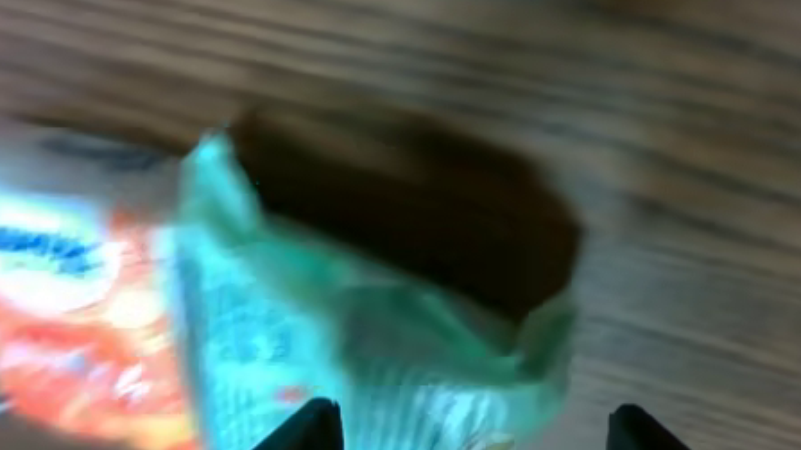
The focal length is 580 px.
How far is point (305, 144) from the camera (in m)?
0.112
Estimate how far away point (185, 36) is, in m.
0.105
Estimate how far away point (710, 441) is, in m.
0.136
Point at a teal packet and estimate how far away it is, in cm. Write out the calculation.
Position in the image: (316, 325)
Endpoints: (178, 289), (514, 447)
Span in the image = sqrt((514 - 178)^2 + (447 - 289)^2) = 371 px
Real span: about 6.6 cm
Depth = focal length * real span / span in the image = 580 * 6.6 / 371 = 10.3 cm
